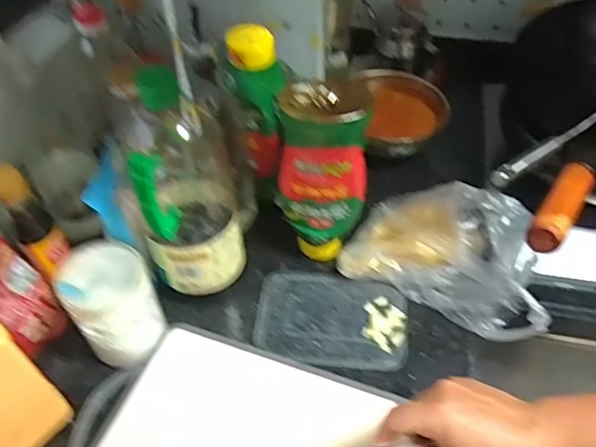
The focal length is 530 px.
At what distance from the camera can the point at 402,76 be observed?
0.847 meters

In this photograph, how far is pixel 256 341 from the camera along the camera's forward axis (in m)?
0.614

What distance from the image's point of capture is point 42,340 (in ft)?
1.953

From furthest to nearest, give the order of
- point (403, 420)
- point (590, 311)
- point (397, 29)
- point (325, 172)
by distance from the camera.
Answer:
point (397, 29), point (590, 311), point (325, 172), point (403, 420)

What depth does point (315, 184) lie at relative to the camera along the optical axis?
1.911 ft

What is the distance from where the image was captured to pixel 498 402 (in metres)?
0.400

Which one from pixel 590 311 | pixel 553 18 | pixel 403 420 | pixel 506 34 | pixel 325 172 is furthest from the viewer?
pixel 506 34

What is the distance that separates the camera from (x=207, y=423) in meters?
0.549

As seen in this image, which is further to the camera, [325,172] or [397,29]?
[397,29]

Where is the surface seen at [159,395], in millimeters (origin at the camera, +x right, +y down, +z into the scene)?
(-146, 181, 564)

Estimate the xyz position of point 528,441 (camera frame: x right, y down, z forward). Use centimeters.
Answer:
(16.5, 15.6, 37.6)

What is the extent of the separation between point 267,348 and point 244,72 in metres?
0.323

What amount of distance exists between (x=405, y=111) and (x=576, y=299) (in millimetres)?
367

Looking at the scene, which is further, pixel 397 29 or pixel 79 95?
pixel 397 29

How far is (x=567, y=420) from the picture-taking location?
1.228 feet

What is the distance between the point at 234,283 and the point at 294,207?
0.406 feet

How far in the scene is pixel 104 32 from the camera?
605 mm

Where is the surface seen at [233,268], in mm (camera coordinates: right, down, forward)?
(-76, 53, 633)

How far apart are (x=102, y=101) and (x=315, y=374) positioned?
43.2 centimetres

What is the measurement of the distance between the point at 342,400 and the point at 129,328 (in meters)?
0.238

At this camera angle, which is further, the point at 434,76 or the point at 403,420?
the point at 434,76

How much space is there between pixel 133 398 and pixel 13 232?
0.749 feet

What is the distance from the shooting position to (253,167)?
2.328ft
